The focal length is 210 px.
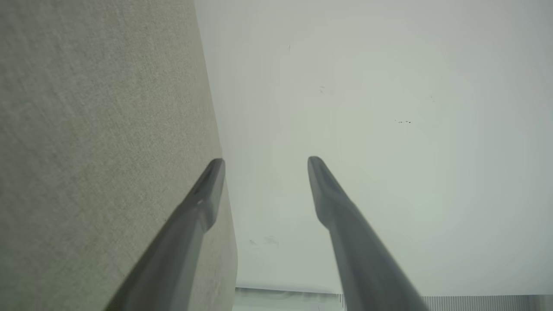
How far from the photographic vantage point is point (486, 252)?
79.8 cm

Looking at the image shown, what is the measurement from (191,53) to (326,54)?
0.36 m

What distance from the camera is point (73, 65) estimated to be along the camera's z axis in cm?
12.3

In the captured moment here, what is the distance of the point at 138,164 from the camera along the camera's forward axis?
0.18 meters

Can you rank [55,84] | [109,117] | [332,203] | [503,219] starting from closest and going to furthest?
1. [332,203]
2. [55,84]
3. [109,117]
4. [503,219]

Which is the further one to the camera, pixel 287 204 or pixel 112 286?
pixel 287 204

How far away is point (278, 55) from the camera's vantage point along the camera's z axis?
53.0 cm

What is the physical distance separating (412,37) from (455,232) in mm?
724

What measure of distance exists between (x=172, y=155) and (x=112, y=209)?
3.39 inches

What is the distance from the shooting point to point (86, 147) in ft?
0.44

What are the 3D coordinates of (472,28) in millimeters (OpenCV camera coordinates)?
(467, -288, 478)

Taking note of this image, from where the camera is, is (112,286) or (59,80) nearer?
(59,80)

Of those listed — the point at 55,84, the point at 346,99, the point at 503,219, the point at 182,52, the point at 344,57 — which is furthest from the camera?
the point at 503,219

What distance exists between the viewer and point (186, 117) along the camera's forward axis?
261 mm

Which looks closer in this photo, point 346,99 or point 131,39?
point 131,39

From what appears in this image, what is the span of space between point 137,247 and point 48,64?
0.493ft

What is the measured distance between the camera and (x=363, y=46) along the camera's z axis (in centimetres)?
51.2

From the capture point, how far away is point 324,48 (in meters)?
0.52

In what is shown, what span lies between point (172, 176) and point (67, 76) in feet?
0.44

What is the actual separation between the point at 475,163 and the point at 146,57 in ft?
2.87

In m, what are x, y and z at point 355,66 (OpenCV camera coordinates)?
(0.204, -0.212, 0.538)

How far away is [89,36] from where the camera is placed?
13.1 cm

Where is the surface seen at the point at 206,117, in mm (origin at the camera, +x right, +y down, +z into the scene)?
(-106, -49, 328)
